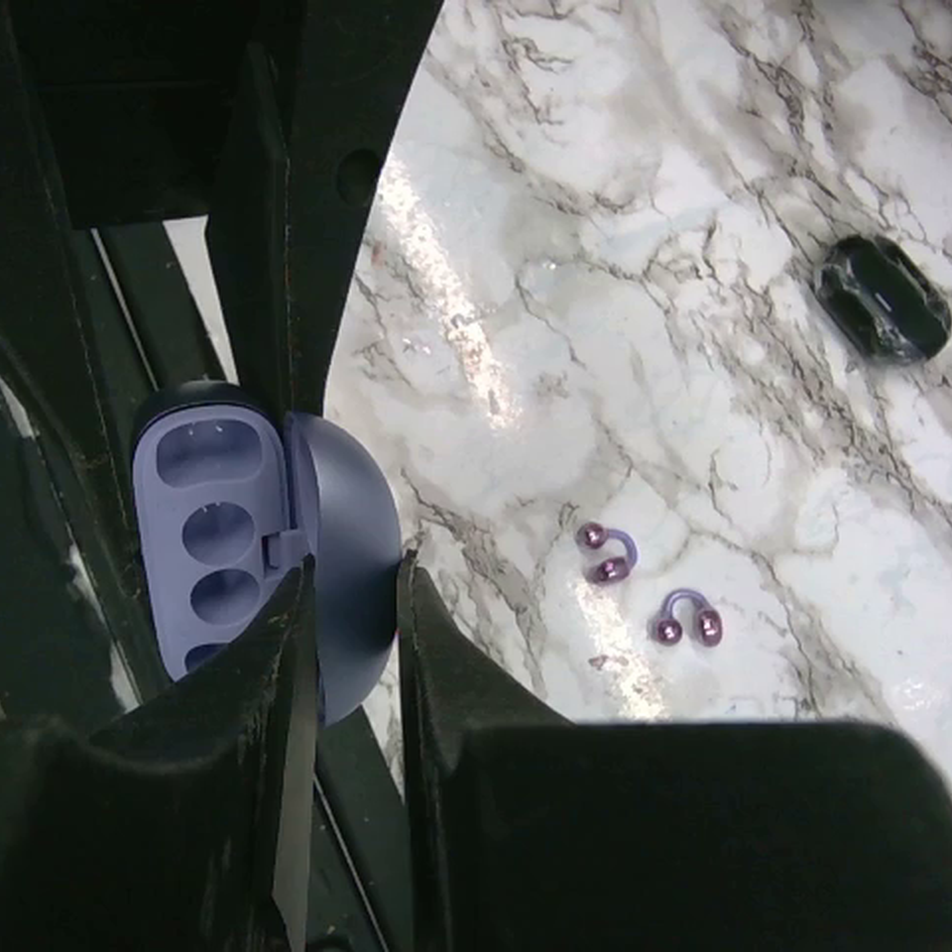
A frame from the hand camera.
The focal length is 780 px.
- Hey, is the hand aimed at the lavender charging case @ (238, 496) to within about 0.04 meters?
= yes
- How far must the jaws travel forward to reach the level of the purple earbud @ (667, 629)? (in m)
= 0.093
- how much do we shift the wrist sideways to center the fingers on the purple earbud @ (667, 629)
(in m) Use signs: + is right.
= +0.131
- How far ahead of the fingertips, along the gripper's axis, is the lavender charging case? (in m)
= 0.007
